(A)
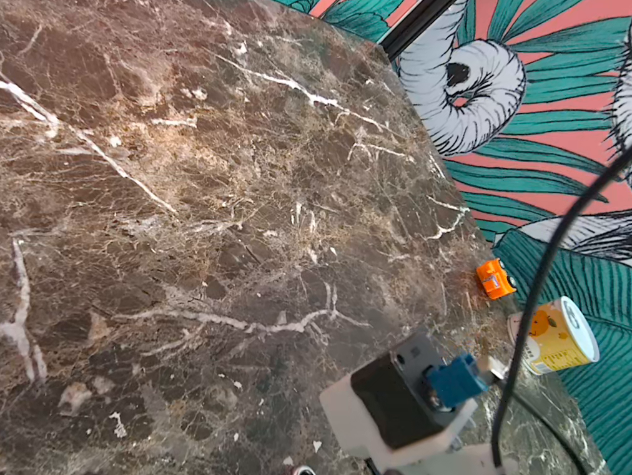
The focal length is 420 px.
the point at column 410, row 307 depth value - 17.7 in
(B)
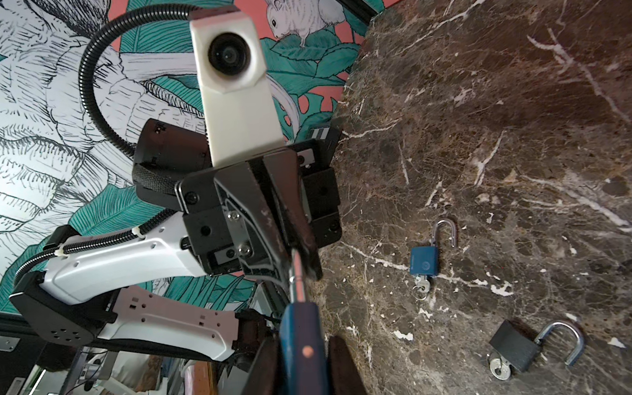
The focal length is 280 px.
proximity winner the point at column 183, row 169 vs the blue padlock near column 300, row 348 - the blue padlock near column 300, row 348
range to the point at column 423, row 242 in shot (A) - 20.9 in
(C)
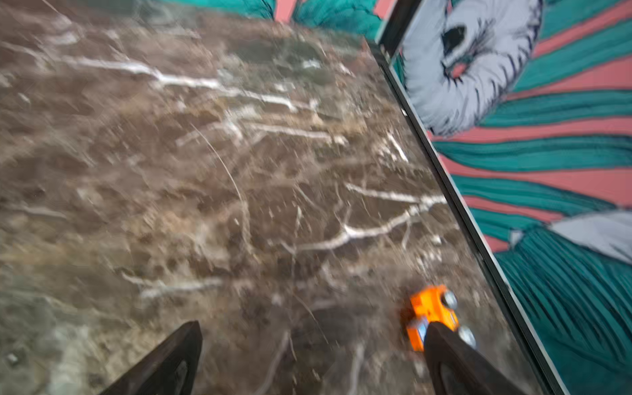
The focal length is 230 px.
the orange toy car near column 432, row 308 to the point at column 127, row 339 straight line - 7.7 in
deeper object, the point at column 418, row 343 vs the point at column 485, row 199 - the point at column 485, row 199
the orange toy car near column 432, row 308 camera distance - 6.3 in
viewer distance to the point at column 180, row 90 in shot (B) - 25.7 in
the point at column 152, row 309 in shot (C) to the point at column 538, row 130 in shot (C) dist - 14.8 in
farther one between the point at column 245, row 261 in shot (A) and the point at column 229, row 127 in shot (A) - the point at column 229, row 127 in shot (A)
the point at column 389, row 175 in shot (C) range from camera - 9.7 in
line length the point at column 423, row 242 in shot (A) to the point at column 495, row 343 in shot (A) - 5.5 in
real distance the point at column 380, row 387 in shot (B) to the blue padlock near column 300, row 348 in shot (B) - 14.9 in
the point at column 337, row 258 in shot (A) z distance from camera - 15.5 in
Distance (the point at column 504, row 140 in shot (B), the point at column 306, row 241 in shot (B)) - 13.5 in
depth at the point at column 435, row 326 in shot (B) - 13.9 in
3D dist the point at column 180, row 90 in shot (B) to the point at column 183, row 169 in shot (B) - 20.6 in
